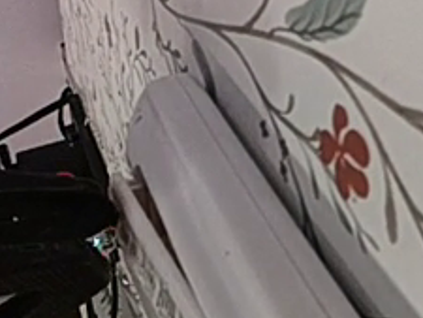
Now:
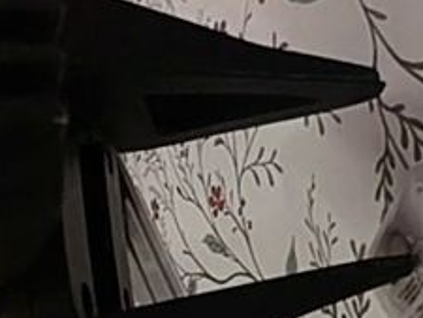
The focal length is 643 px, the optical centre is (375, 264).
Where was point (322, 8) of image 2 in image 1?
out of view
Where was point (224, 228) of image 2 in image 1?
hidden
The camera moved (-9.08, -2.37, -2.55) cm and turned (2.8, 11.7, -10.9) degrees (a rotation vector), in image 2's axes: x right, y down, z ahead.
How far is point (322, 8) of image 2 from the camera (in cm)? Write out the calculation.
In image 1: out of view, so can't triangulate
Depth: about 21.8 cm
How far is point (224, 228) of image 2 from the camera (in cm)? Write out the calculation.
In image 1: hidden, so can't triangulate
Depth: about 29.6 cm
